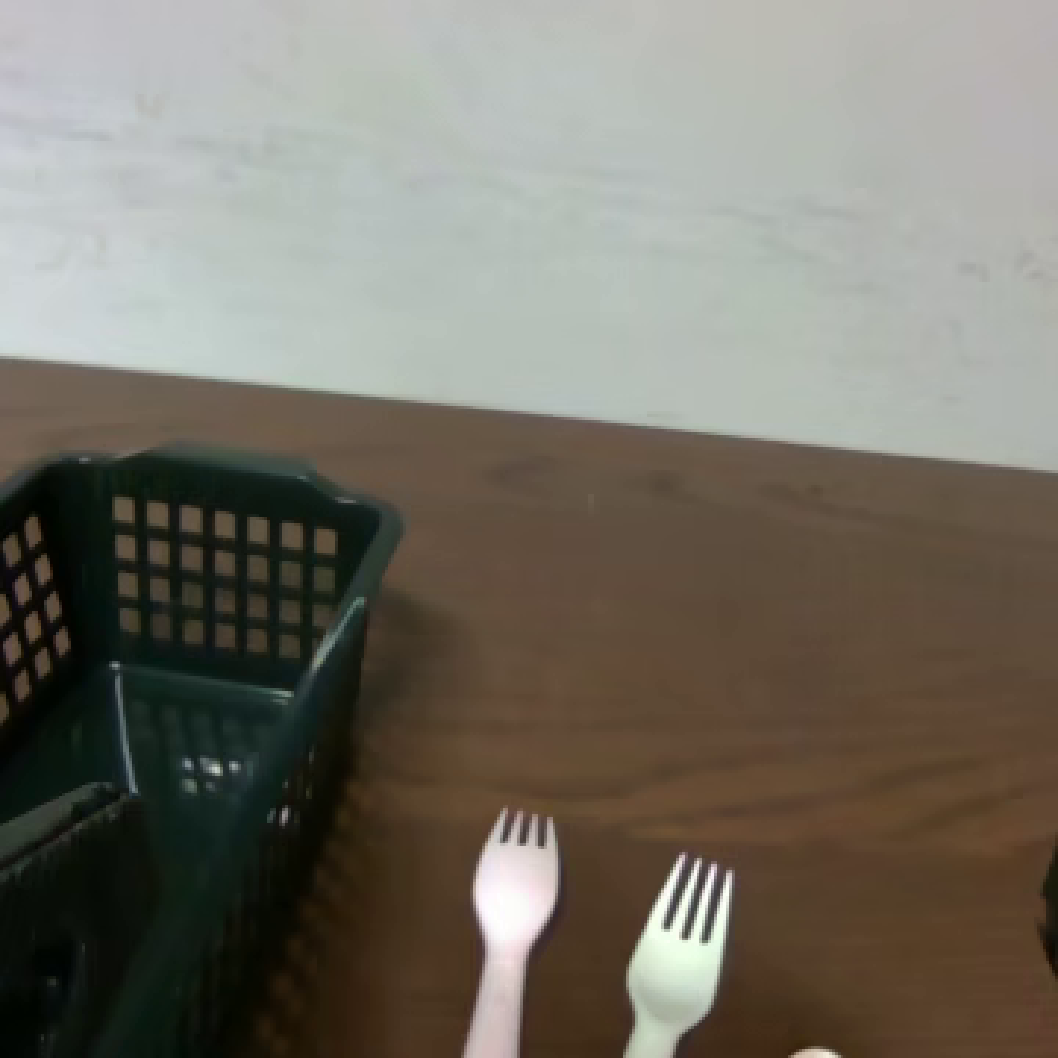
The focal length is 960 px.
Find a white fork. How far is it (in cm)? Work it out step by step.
Position in the image: (674, 971)
Edge pixels: (635, 952), (718, 969)
Size in the image = sqrt((718 - 635)^2 + (969 - 952)^2) = 85 px
Actual size: about 2.5 cm
Distance = focal length * actual size / size in the image = 960 * 2.5 / 85 = 28.2 cm
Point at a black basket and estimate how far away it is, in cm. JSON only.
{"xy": [113, 642], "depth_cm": 34.9}
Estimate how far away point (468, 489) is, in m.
0.523
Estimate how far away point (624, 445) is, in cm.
60.1
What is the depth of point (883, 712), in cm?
40.2
